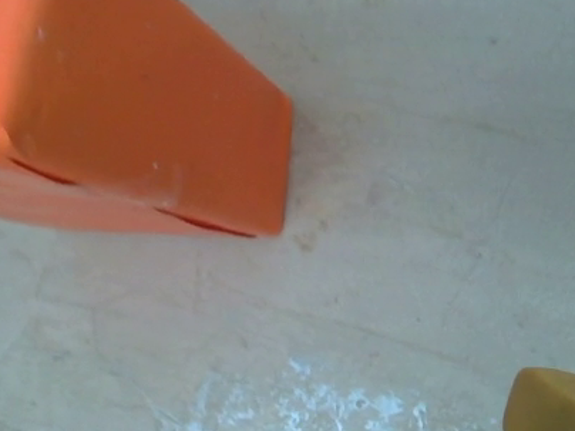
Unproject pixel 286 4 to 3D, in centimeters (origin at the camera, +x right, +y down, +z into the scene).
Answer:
(-0.1, -10.5, 27.6)

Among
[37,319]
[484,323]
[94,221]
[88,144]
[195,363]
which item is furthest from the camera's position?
[37,319]

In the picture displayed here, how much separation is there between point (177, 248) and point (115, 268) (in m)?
0.041

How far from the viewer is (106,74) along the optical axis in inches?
5.87

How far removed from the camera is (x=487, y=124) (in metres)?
0.230

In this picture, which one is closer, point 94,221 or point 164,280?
point 94,221

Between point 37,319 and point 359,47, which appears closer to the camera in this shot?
point 359,47

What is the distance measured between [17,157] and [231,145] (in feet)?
0.312

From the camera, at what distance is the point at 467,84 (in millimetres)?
235

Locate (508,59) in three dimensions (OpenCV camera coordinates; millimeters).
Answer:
(87, -62, 230)

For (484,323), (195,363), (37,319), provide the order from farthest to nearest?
(37,319) → (195,363) → (484,323)

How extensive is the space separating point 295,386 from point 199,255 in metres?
0.077

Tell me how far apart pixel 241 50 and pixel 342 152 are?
0.080m

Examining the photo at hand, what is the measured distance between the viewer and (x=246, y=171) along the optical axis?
0.225 m

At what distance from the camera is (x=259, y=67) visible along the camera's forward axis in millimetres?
277

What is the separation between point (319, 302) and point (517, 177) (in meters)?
0.093

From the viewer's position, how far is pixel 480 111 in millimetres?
231

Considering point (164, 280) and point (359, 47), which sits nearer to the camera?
point (359, 47)

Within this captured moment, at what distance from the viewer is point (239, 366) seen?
25.8 cm

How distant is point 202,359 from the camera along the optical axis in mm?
266

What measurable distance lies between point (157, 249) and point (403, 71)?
147mm

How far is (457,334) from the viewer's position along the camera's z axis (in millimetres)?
223

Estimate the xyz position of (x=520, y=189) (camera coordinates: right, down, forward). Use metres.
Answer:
(0.087, -0.010, 0.222)
